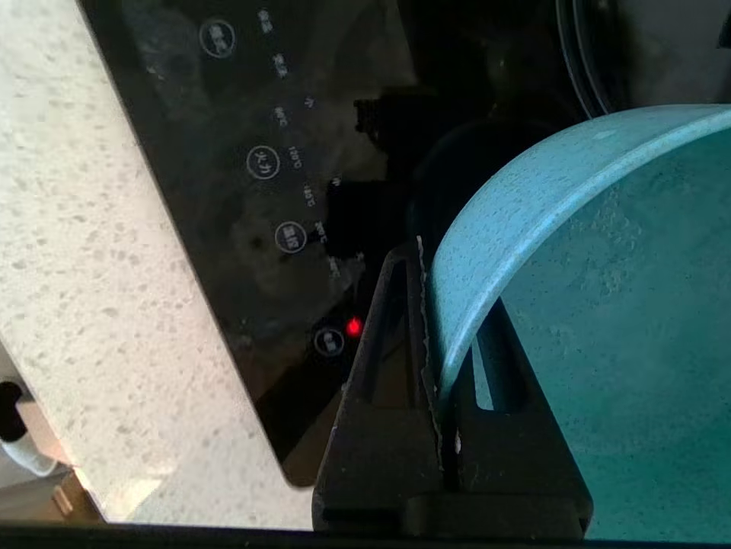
Now find how far point 115,176 is from the teal bowl seen at 651,305.
=> Roughly 22.8 centimeters.
Which one is farther, camera-wise: point 649,394 or the black cooktop seen at 256,191?
=> The black cooktop seen at 256,191.
In this photo, does the teal bowl seen at 651,305 lie less than 20 centimeters from the point the shot was taken from? (Y/N)
=> Y.
If I drew a straight line from point 229,415 to the black cooktop seen at 256,191, how long would it be?
=> Roughly 11.9 centimeters.
